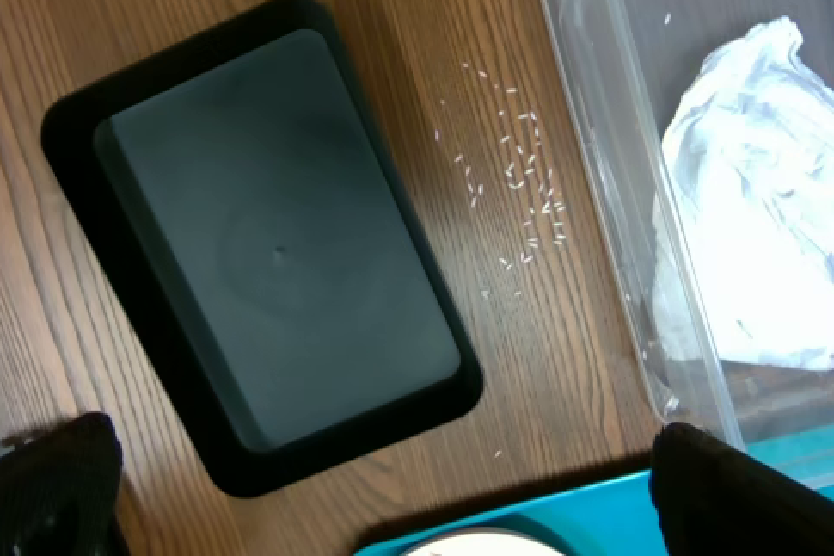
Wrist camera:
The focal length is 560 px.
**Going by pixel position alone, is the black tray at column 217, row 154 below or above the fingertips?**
above

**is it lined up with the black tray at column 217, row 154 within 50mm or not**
no

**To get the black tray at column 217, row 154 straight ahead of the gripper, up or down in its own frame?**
down

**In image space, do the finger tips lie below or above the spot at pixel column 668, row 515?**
above

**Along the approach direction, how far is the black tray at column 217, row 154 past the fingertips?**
283mm

